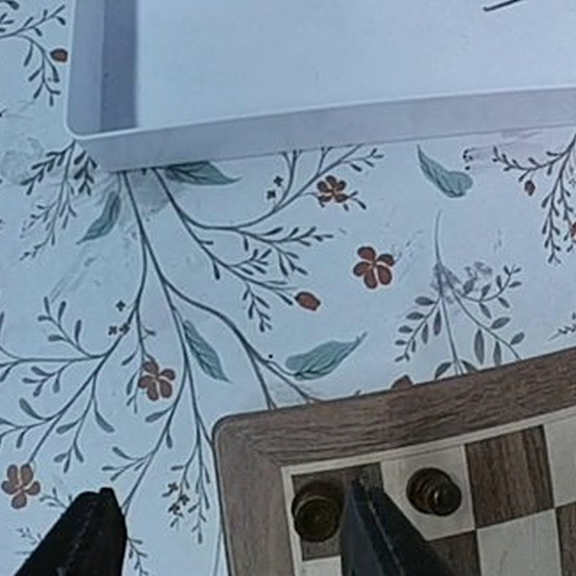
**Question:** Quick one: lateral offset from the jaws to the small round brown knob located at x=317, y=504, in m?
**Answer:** Right by 0.031 m

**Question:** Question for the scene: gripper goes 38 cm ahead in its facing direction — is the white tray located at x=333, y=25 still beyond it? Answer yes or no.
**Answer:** No

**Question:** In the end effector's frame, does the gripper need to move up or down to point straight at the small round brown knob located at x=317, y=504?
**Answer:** Down

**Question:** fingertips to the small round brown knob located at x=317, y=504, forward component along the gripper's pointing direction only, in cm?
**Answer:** 5.9 cm

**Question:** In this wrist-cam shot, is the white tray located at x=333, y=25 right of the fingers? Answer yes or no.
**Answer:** Yes

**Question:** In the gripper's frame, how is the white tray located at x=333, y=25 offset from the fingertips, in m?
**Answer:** Right by 0.052 m, up by 0.050 m, forward by 0.216 m

